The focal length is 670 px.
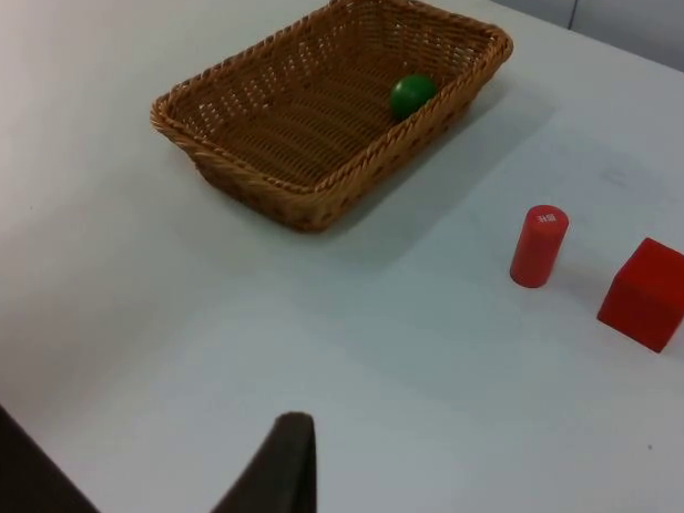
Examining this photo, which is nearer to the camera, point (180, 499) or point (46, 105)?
point (180, 499)

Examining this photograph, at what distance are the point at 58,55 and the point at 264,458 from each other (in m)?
0.74

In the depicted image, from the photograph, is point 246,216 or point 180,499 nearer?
point 180,499

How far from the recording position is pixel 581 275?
1.689 ft

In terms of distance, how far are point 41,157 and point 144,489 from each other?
0.35 meters

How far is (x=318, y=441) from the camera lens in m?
0.42

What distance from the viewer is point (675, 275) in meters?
0.45

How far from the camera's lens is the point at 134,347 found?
47.1cm

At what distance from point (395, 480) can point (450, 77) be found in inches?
16.50

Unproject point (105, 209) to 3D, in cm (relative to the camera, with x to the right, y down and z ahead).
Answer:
(-19.7, -3.9, 56.8)

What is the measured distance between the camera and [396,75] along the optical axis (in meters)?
0.69

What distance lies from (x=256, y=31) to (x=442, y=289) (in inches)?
16.47

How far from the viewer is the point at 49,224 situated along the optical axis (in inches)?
21.91

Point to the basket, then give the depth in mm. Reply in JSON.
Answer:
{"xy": [228, 158], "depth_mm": 514}

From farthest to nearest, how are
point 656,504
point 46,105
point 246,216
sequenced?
point 46,105 → point 246,216 → point 656,504

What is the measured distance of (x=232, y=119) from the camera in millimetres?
620

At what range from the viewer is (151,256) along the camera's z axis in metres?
0.53

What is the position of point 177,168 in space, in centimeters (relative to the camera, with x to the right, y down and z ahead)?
(-14.6, -7.8, 60.5)
